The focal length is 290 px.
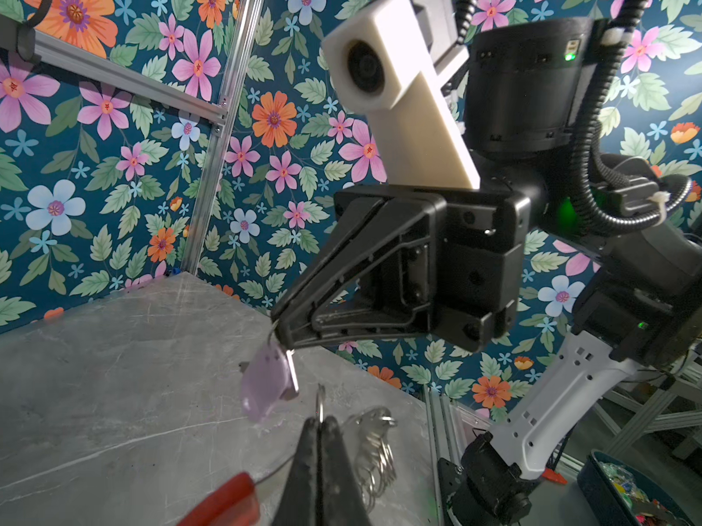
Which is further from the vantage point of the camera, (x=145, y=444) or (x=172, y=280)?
(x=172, y=280)

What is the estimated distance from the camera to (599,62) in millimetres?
172

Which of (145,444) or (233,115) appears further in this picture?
(233,115)

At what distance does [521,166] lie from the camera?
0.662ft

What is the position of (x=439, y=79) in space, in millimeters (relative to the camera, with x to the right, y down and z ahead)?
(35, -70, 125)

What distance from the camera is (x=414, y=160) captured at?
0.153 meters

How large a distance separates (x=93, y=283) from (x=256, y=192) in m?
0.405

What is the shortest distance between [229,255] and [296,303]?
769 millimetres

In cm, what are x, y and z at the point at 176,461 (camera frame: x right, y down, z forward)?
(-23.3, 24.7, 36.7)

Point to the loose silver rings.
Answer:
(374, 438)

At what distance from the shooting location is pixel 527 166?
203mm

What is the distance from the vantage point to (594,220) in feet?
0.649

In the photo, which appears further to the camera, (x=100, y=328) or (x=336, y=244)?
(x=100, y=328)

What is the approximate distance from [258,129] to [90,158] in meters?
0.368

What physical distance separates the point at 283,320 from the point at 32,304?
1.995 feet

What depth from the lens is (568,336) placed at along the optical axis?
42.6 centimetres

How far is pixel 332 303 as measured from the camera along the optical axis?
144 mm

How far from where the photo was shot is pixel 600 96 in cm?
17.4

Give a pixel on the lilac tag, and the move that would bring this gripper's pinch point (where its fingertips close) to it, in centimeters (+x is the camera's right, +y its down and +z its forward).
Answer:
(267, 382), offset (-2.5, -0.5, 2.7)
